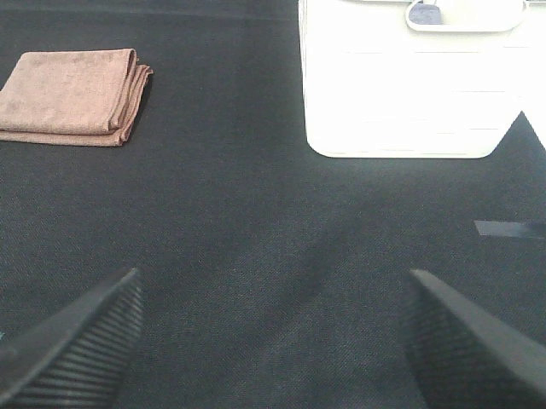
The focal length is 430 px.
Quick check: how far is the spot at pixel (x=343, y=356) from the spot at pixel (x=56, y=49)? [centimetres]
Just about 56.0 cm.
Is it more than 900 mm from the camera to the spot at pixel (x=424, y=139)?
No
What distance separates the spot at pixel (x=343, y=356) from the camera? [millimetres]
350 mm from the camera.
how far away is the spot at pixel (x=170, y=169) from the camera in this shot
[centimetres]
47.5 cm from the camera.
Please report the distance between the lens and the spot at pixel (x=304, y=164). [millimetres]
Depth: 483 mm.
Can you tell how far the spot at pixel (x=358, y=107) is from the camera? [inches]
It's 16.5 in away.
